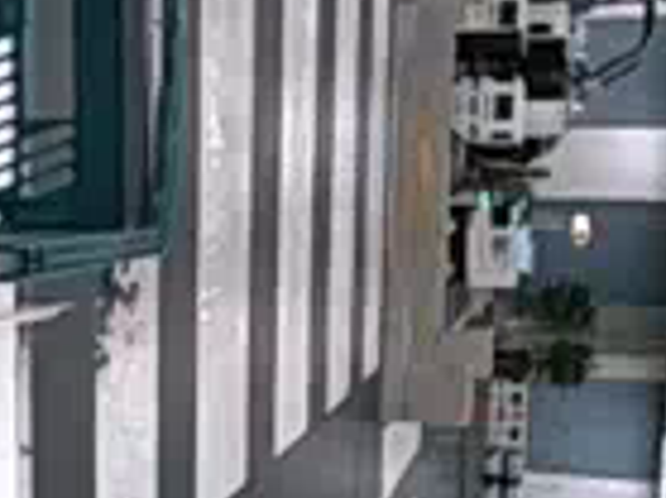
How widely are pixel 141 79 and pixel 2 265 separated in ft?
0.435

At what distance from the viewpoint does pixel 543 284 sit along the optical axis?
14.181 metres

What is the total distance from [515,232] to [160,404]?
6970mm

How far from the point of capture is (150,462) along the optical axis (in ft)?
9.252

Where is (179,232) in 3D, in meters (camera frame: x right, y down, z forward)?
(-0.450, -0.046, 2.997)

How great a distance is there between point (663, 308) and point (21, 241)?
46.586ft

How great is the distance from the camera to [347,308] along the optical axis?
5.445 metres

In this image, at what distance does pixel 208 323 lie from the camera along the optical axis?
3.278 m

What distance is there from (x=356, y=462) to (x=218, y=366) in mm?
2743

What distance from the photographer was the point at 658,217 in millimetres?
13866

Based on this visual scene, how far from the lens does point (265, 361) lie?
3.968 meters

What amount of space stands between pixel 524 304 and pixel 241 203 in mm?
11043

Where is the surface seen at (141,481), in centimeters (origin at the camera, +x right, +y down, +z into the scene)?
(-52.7, 63.7, 276.9)

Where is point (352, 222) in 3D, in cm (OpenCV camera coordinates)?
(8.0, -12.7, 544.1)

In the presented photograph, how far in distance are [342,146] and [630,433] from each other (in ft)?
32.623

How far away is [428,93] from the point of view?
7263mm

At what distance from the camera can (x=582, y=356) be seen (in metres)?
14.019

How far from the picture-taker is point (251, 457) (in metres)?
3.823
